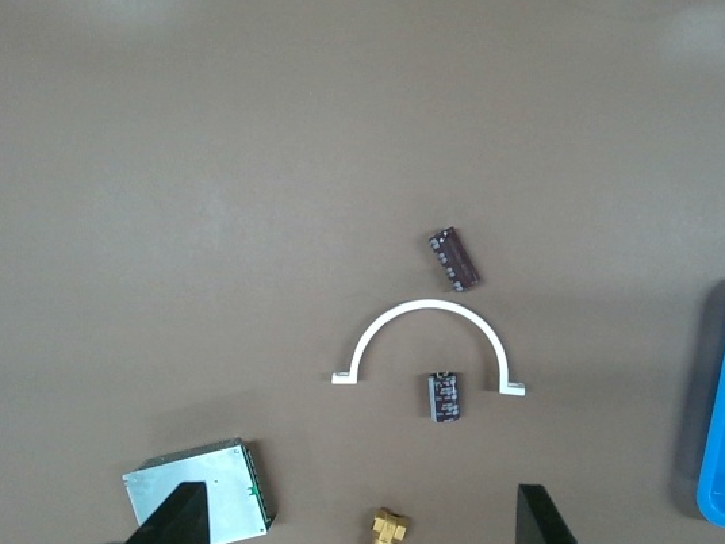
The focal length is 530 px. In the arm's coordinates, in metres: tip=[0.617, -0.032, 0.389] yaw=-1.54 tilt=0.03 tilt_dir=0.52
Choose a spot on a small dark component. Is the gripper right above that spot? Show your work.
Small dark component: at (447, 244)
Going straight down, the gripper lands at: (392, 350)
Error right in the image: about 0.057 m
Error up in the image: about 0.109 m
Image right, in the arm's axes = (cos(yaw), sin(yaw)) = (cos(-1.54), sin(-1.54)) = (0.031, -1.000)
Image up, in the arm's axes = (-sin(yaw), cos(yaw)) = (1.000, 0.031)
Move = error right * image right + error up * image up = 0.057 * (0.031, -1.000) + 0.109 * (1.000, 0.031) = (0.111, -0.054) m
Target = tip + move = (0.617, -0.032) + (0.111, -0.054) = (0.728, -0.086) m
Distance to move = sqrt(0.111^2 + (-0.054)^2) = 0.123 m
Lined up (within 0.02 m)? 0.123 >= 0.02, so no
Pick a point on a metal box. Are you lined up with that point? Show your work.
Metal box: at (221, 464)
Going straight down, the gripper lands at: (392, 350)
Error right in the image: about -0.176 m
Error up in the image: about -0.110 m
Image right, in the arm's axes = (cos(yaw), sin(yaw)) = (cos(-1.54), sin(-1.54)) = (0.031, -1.000)
Image up, in the arm's axes = (-sin(yaw), cos(yaw)) = (1.000, 0.031)
Move = error right * image right + error up * image up = -0.176 * (0.031, -1.000) + (-0.110) * (1.000, 0.031) = (-0.115, 0.173) m
Target = tip + move = (0.617, -0.032) + (-0.115, 0.173) = (0.502, 0.141) m
Distance to move = sqrt((-0.115)^2 + 0.173^2) = 0.208 m
Lined up (within 0.02 m)? 0.208 >= 0.02, so no
